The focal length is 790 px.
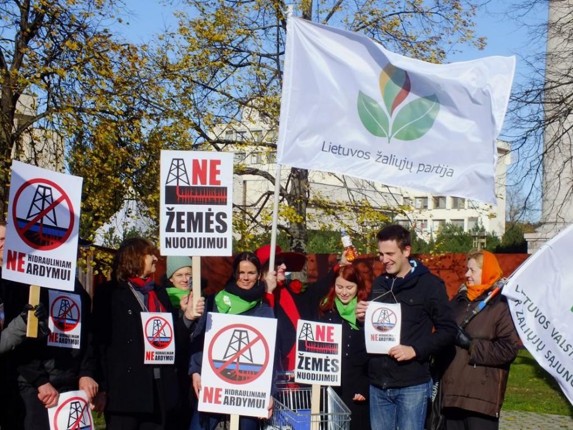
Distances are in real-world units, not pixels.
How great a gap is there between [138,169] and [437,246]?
5761mm

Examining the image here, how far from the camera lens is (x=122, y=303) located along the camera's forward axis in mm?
5953

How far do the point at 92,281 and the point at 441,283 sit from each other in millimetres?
14725

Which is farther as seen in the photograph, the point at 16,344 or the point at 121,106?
the point at 121,106

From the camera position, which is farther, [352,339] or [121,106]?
[121,106]

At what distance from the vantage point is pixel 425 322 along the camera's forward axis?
19.0ft

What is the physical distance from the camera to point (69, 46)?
1245cm

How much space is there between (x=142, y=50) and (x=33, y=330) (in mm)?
10510

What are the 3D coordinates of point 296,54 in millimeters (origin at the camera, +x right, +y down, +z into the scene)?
(84, -1336, 6605)

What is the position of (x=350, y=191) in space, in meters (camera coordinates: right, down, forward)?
(1.30, -0.47, 16.14)

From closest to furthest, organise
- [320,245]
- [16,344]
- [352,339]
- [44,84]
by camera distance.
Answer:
[16,344], [352,339], [44,84], [320,245]

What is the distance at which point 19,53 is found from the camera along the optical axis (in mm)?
12969

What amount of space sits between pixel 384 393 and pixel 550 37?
10058 millimetres

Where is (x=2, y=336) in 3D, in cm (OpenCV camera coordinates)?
(-189, 81, 527)

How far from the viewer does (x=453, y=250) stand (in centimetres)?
3067

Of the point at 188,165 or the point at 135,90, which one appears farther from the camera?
the point at 135,90

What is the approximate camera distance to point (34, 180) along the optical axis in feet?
17.8

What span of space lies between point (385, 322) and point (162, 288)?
1.83 meters

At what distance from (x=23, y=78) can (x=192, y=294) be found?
7.48 metres

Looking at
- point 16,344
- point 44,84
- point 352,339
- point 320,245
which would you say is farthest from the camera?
point 320,245

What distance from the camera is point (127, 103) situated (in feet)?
43.4

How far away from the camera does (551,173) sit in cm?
1594

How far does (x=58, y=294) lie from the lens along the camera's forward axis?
572 centimetres
